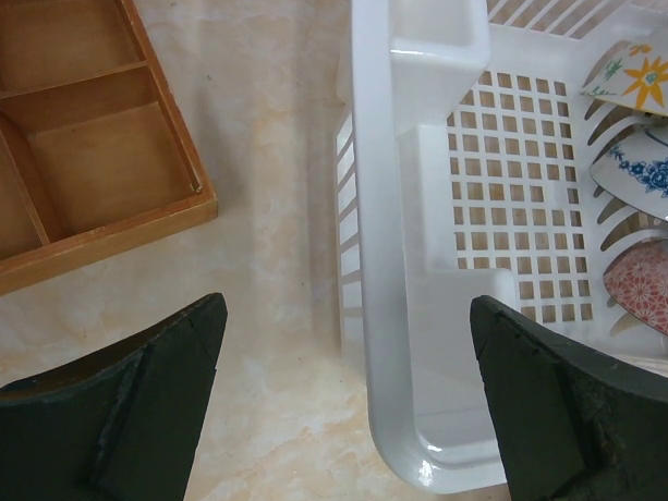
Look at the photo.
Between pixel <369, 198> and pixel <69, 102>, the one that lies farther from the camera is pixel <69, 102>.
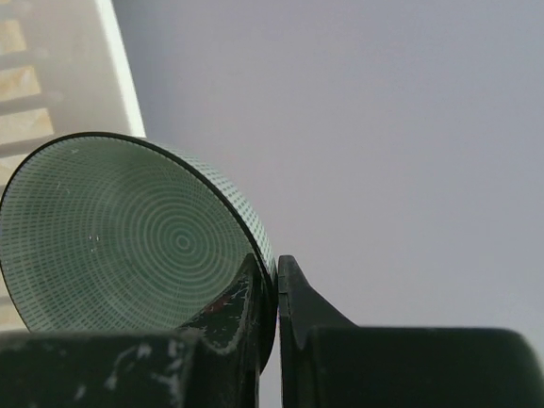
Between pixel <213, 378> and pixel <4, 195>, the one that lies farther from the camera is pixel <4, 195>.
